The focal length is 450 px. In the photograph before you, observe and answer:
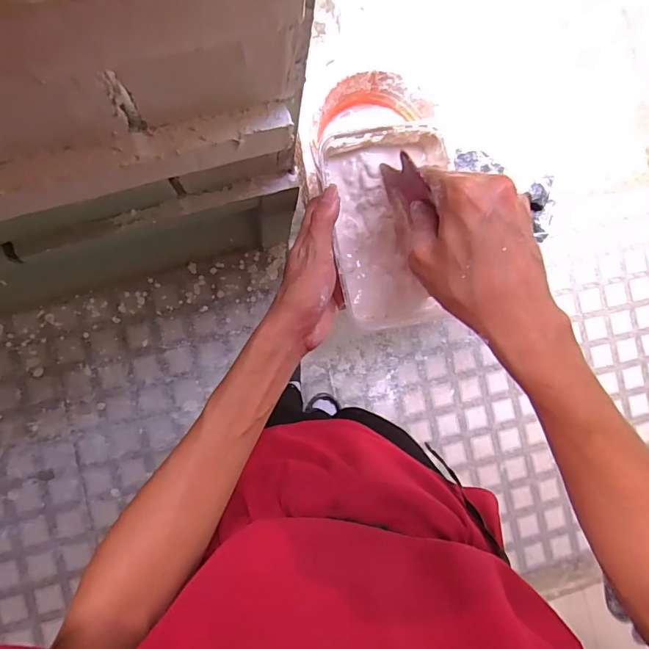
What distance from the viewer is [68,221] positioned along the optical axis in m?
0.799

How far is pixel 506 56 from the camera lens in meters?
1.520

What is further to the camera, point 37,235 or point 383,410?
point 383,410

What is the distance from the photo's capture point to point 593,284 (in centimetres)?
156.2

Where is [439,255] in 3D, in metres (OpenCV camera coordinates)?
(0.074, -0.044, 0.292)

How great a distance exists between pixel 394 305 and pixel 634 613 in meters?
0.278

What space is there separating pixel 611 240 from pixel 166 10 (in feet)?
5.534

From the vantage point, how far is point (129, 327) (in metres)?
1.385

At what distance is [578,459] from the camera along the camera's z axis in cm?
29.0

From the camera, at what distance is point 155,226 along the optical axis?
863 millimetres

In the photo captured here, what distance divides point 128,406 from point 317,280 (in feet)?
4.004

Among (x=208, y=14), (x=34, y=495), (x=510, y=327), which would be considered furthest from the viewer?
(x=34, y=495)

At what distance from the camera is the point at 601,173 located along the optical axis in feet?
5.188

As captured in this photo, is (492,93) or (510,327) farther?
(492,93)

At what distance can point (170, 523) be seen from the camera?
325 mm

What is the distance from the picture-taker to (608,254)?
1.575m

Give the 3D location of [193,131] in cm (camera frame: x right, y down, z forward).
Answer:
(-16.9, -25.0, 58.2)

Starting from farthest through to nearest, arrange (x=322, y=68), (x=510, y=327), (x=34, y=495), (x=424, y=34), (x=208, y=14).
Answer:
1. (x=424, y=34)
2. (x=34, y=495)
3. (x=322, y=68)
4. (x=208, y=14)
5. (x=510, y=327)

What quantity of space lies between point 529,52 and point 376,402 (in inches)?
50.52

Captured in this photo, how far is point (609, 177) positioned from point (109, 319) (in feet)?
5.704

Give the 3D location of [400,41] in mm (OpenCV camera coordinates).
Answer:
(250, -931, 1482)

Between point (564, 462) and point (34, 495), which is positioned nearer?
point (564, 462)

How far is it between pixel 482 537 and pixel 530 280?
0.264 metres
